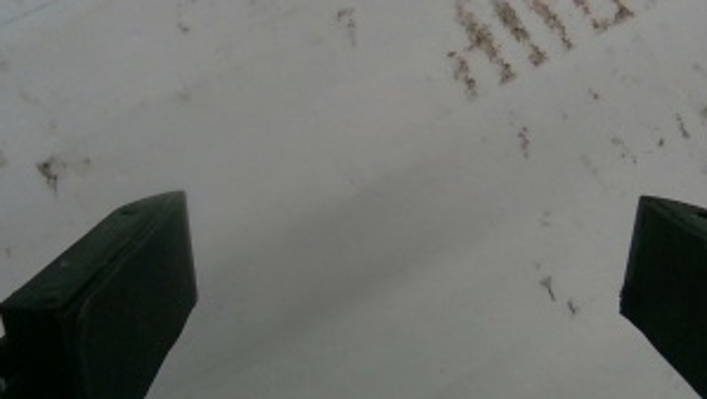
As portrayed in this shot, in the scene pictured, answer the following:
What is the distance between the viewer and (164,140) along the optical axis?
13.9cm

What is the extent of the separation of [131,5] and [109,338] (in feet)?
0.341

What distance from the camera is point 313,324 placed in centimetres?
14.5

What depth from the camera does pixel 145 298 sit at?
7.8 centimetres

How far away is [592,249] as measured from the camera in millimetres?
156

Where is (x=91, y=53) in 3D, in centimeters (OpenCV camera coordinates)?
(-7.1, -3.9, 13.6)

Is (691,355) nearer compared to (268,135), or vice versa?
(691,355)

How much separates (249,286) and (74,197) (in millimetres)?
52

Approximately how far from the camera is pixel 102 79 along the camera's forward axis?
13.7cm

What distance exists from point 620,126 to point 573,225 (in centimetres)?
3.4

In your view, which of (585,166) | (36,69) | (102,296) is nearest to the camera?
(102,296)

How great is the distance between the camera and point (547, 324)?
155 millimetres

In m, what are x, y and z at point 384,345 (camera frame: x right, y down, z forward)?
(0.009, 0.042, 0.148)

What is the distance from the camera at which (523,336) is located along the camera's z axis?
0.504ft

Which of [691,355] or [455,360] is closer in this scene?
[691,355]

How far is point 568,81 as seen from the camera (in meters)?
0.154

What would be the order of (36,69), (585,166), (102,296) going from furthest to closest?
(585,166), (36,69), (102,296)

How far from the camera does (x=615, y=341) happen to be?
15.8 centimetres

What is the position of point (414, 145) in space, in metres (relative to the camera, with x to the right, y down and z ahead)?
(0.018, -0.016, 0.148)

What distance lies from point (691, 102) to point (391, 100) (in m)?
0.097

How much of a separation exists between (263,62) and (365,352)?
8.7cm

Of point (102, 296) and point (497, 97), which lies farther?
point (497, 97)
